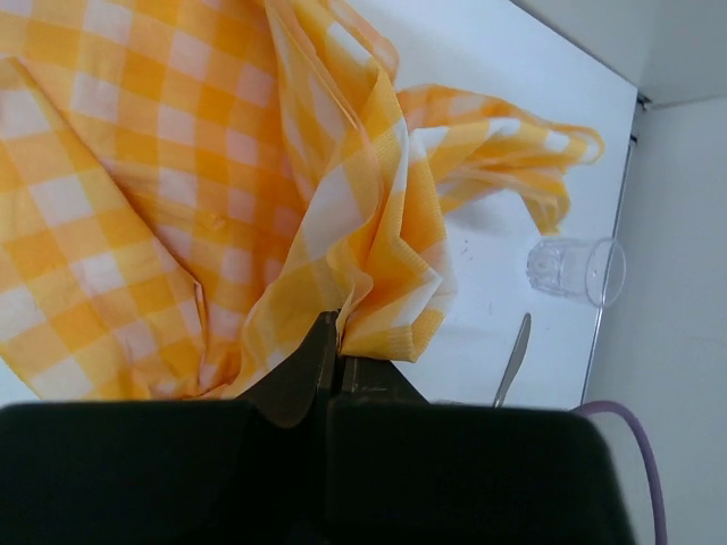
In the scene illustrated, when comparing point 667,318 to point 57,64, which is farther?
point 667,318

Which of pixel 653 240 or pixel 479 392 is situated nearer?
pixel 479 392

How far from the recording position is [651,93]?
67.5 centimetres

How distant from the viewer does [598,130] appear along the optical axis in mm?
625

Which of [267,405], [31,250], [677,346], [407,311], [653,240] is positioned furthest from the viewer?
[653,240]

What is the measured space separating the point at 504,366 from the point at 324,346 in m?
0.515

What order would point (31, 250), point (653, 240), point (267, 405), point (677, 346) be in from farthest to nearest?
point (653, 240) → point (677, 346) → point (31, 250) → point (267, 405)

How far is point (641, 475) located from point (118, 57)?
81.5 cm

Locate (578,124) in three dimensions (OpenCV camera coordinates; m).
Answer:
(0.291, -0.206, 0.600)

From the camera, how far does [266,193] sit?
33.3 cm

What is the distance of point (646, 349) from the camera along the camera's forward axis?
67.6 centimetres

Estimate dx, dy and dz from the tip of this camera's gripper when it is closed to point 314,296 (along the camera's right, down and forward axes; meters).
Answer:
(-0.012, -0.009, 0.016)

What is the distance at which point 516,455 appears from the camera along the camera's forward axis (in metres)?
0.031

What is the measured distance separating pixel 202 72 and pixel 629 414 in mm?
738

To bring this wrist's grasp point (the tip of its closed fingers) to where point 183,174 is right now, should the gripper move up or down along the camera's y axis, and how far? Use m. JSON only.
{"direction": "up", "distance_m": 0.088}

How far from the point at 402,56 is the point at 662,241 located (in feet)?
1.678

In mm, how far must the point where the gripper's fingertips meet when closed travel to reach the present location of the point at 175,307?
206

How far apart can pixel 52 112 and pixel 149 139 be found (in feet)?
0.185

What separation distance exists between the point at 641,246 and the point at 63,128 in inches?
30.01

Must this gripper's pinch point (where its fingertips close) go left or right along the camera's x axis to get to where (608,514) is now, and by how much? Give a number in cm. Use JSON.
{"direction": "right", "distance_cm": 2.2}

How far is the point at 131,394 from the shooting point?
11.45 inches

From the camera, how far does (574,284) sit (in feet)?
1.713

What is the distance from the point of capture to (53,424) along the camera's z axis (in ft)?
0.109

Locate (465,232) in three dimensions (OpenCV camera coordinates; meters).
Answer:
(0.116, -0.051, 0.512)

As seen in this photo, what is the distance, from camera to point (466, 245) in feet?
1.695

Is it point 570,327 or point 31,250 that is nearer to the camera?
point 31,250

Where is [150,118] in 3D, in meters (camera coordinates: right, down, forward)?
(-0.143, -0.106, 0.297)
